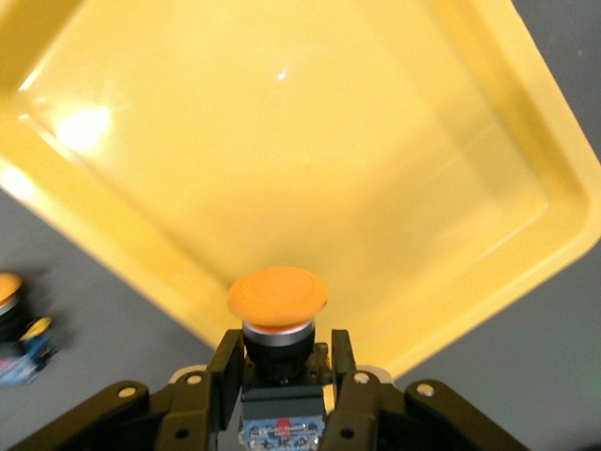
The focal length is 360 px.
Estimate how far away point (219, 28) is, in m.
0.202
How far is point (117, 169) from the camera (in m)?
0.232
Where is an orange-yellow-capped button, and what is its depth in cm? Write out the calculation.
Location: (280, 296)
Endpoints: (228, 297), (327, 297)
Size in the image = 327 − 228 = 99 px
Real size ≈ 3.6 cm
Distance from the camera = focal length × real size / size in the image = 360 × 3.6 / 99 = 13.1 cm
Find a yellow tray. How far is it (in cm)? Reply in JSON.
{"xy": [391, 147], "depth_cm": 23.1}
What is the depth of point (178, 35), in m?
0.202
